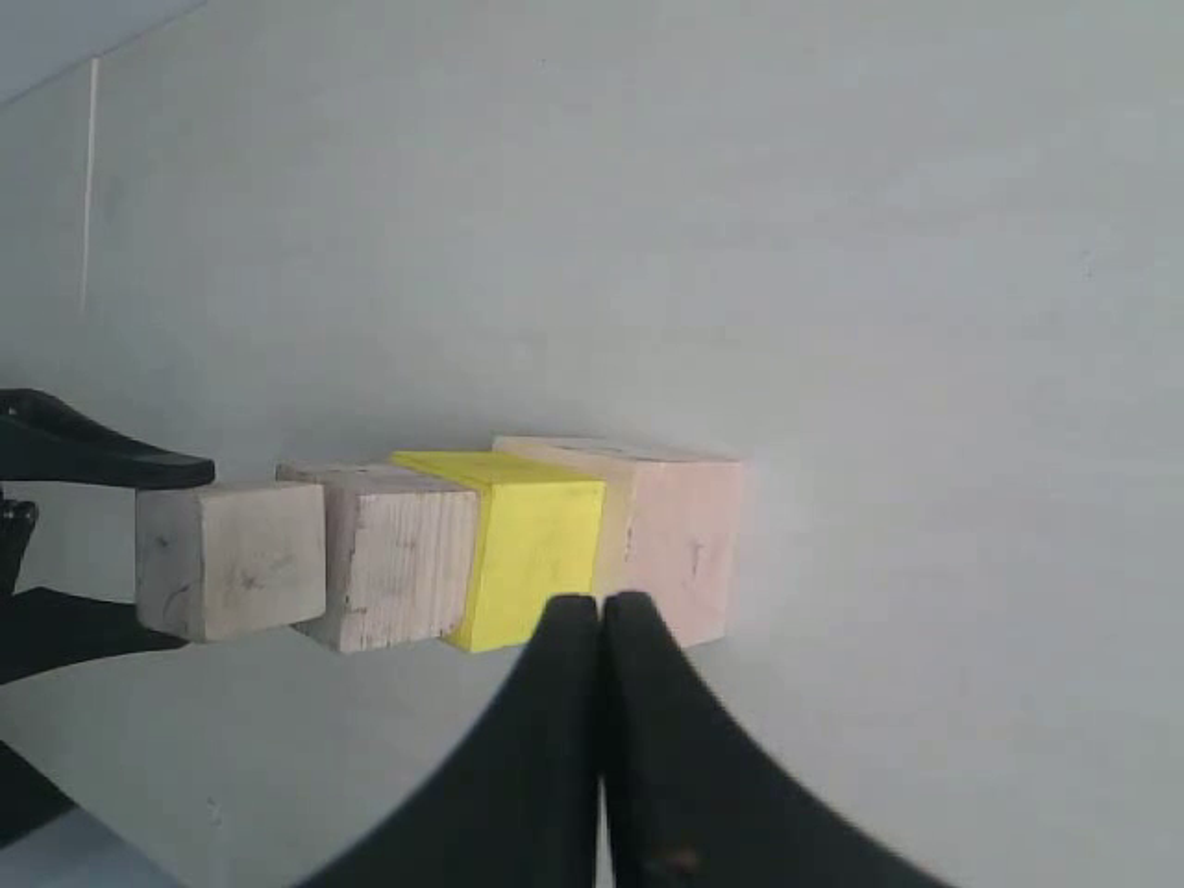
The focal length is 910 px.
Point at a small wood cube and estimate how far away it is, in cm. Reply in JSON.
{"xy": [228, 555], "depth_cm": 27.1}
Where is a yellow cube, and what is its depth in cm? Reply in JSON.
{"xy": [541, 509], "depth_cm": 34.6}
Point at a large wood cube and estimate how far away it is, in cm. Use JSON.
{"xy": [672, 504], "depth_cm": 38.6}
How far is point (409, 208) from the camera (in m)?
0.584
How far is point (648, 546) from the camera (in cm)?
37.5
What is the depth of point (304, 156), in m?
0.665
